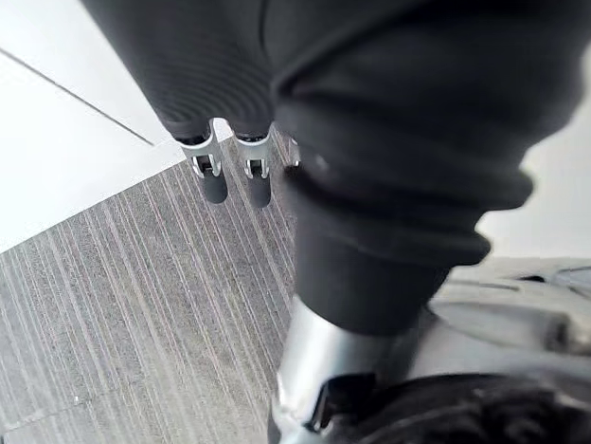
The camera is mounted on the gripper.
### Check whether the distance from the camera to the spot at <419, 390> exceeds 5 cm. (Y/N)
Y

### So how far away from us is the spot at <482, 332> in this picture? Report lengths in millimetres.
The depth is 123 mm.

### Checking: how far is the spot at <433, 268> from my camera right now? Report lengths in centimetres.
7.1 cm from the camera.

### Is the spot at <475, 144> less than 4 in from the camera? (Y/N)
Y

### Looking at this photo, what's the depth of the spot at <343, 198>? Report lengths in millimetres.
Looks like 68 mm.

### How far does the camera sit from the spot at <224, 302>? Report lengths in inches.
Looks like 24.4 in.

